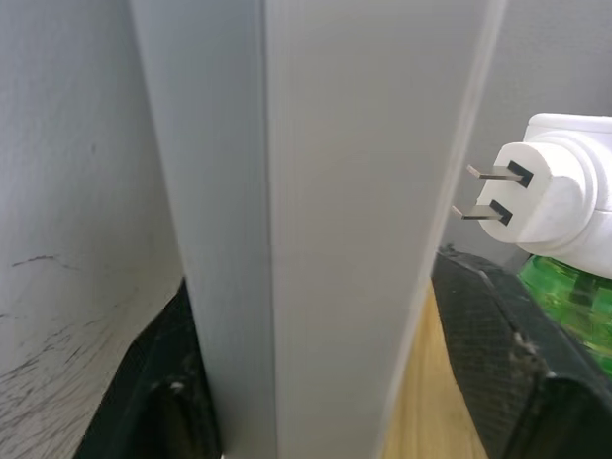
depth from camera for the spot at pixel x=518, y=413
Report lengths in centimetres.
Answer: 6.1 cm
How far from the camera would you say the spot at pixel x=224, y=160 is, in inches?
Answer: 2.0 in
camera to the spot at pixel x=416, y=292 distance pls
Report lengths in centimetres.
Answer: 5.9 cm
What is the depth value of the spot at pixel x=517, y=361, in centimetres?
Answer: 6.1 cm
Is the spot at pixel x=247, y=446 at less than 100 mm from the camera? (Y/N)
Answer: Y
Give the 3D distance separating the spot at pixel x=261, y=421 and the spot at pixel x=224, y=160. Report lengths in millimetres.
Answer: 44 mm
